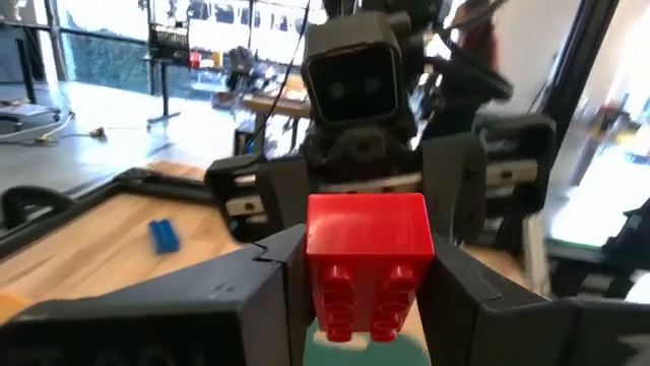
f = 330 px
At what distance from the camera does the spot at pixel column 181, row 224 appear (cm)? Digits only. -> 54.1
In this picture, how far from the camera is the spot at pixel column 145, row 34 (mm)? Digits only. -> 4009
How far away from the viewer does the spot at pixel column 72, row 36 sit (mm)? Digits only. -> 4043
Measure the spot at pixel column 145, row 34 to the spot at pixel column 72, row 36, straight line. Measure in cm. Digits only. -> 93.2
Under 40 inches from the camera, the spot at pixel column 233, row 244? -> yes
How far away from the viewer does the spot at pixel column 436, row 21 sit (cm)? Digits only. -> 21.4
